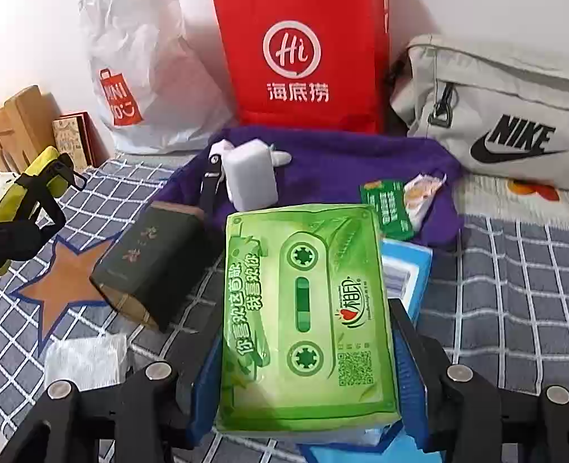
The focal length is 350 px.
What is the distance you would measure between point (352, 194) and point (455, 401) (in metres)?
0.373

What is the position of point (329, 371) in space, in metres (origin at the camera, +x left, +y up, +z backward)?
(-0.012, -0.038, -0.089)

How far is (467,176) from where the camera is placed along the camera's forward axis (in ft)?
1.410

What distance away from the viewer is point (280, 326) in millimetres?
96

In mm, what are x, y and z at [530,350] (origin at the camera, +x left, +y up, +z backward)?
(-213, -109, -235)

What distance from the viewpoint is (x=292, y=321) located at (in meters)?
0.096

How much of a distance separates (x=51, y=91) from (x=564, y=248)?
1.221 metres

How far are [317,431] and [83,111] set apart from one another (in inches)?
39.63

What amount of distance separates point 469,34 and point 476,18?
3.1 centimetres

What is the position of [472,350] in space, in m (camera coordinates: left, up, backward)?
(-0.159, -0.105, -0.253)

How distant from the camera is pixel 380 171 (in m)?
0.448

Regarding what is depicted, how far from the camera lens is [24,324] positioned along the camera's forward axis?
0.340 meters

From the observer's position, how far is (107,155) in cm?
90.4

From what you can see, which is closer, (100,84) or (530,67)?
(530,67)

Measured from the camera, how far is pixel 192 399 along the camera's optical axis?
70 mm

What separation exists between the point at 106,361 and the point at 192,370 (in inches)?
11.31

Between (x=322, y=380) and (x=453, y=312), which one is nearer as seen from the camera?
(x=322, y=380)

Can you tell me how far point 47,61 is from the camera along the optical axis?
2.374 ft

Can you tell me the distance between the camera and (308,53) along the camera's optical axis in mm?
422

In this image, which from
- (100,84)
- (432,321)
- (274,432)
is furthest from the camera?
(100,84)

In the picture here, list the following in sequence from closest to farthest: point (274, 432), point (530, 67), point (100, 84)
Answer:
point (274, 432) < point (530, 67) < point (100, 84)

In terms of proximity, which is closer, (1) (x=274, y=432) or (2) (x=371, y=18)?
(1) (x=274, y=432)

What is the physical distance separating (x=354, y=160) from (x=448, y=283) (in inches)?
9.05
